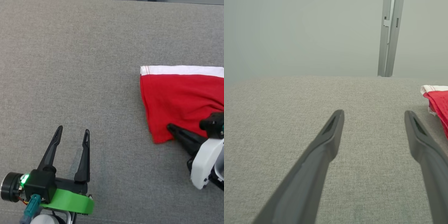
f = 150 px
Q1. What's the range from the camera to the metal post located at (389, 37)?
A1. 0.632m

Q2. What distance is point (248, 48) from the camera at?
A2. 0.752m

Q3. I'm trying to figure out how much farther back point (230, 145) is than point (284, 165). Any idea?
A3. 0.041m

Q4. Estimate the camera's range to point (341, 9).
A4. 0.601m

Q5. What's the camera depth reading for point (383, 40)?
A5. 0.643m

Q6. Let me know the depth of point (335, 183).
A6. 0.190m

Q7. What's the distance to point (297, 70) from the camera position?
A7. 0.790m

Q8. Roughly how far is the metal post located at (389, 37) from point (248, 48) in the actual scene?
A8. 0.637m

